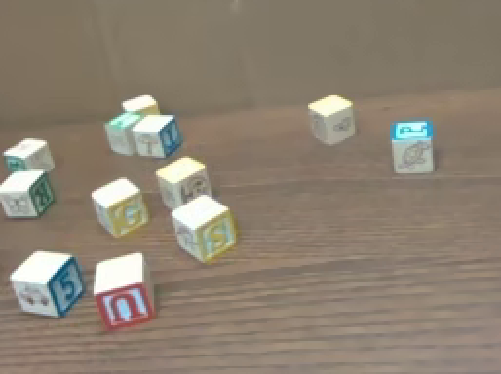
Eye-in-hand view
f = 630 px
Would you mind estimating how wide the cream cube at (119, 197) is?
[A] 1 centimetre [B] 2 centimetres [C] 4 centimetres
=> C
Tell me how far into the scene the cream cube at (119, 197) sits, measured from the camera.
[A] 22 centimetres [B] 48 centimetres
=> B
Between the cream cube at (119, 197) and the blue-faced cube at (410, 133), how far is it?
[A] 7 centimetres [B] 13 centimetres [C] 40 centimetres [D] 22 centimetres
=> D
